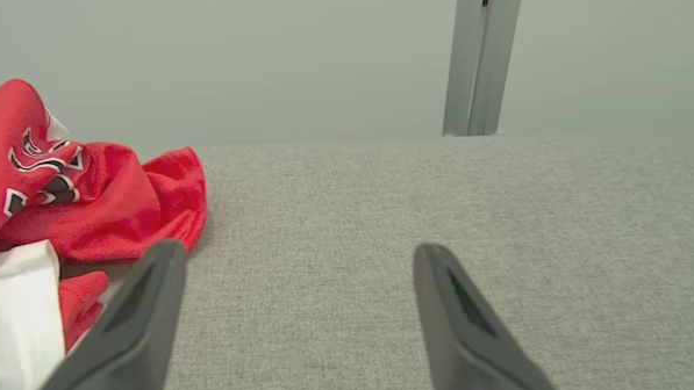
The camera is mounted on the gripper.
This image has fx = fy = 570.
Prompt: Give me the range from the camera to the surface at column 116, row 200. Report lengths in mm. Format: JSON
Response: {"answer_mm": 300}

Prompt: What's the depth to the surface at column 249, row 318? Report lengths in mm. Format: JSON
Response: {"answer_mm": 269}

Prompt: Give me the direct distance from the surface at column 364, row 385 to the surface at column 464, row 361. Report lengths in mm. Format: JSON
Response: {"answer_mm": 166}

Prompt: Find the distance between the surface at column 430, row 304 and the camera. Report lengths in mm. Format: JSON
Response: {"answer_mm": 95}

